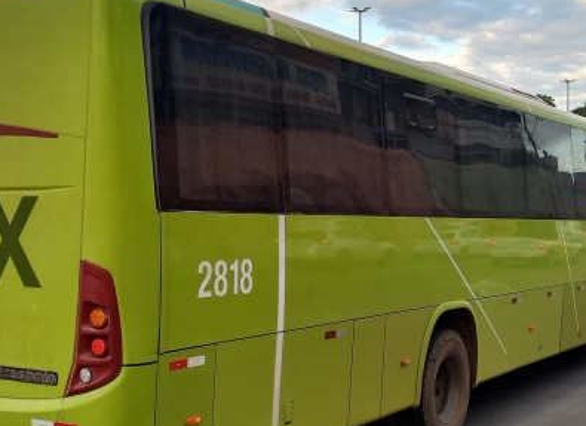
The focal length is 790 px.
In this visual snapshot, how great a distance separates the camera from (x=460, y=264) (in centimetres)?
713

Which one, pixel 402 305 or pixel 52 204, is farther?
pixel 402 305

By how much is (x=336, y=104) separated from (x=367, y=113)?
0.44m

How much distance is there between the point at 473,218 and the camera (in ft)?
24.4

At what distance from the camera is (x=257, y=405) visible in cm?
464

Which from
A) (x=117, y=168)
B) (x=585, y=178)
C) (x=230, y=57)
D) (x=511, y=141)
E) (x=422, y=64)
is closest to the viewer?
(x=117, y=168)

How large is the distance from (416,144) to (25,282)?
3666 millimetres

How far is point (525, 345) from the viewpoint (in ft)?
27.9

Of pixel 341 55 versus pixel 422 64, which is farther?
pixel 422 64

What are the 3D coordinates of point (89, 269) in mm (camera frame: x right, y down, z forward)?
(-1012, 280, 3853)

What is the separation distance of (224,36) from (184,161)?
0.86m

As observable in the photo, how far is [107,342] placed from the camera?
3.84 m

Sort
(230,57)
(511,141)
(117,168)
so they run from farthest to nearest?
(511,141) → (230,57) → (117,168)

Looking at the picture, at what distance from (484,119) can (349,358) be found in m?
3.31

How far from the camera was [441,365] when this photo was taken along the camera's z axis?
701 centimetres

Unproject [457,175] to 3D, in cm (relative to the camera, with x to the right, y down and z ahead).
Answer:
(147, -33, 720)

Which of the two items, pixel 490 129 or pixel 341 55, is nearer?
pixel 341 55

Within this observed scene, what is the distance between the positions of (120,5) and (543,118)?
6428mm

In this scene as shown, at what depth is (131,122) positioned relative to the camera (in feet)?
12.9

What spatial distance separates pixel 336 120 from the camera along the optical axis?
558cm

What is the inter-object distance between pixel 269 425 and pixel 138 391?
43.9 inches

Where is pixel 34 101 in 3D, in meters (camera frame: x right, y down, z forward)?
(-1.36, -0.59, 4.06)

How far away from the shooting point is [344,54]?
18.9 ft
